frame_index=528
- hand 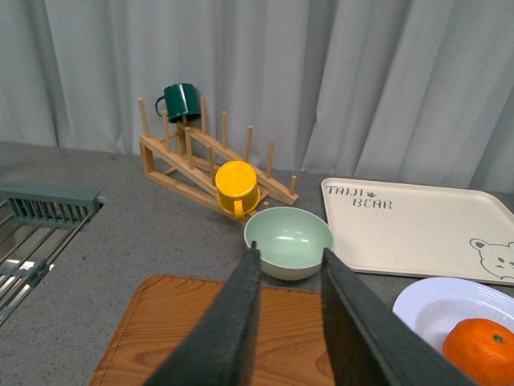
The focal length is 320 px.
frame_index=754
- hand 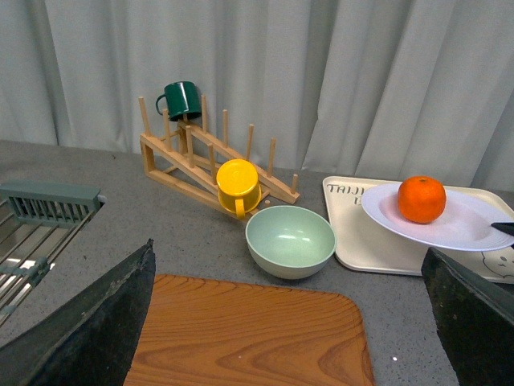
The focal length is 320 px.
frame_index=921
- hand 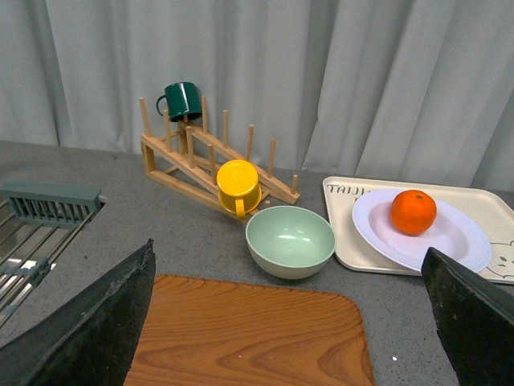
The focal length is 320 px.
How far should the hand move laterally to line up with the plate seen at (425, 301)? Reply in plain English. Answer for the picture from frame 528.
With respect to the gripper tips, the lateral displacement of the plate seen at (425, 301) is 22.2cm to the right.
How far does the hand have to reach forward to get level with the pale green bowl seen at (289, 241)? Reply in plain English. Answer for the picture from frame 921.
The forward offset of the pale green bowl seen at (289, 241) from the gripper's fingertips along the approach axis is 35.1cm.
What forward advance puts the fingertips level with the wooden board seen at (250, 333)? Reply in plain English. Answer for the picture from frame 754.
The forward offset of the wooden board seen at (250, 333) from the gripper's fingertips along the approach axis is 17.9cm.
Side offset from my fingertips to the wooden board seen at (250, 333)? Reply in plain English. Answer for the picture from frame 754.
The sideways correction needed to align the end effector with the wooden board seen at (250, 333) is 1.8cm to the left.
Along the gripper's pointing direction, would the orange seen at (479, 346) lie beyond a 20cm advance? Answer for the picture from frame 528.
no
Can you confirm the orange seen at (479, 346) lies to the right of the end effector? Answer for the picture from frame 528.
yes
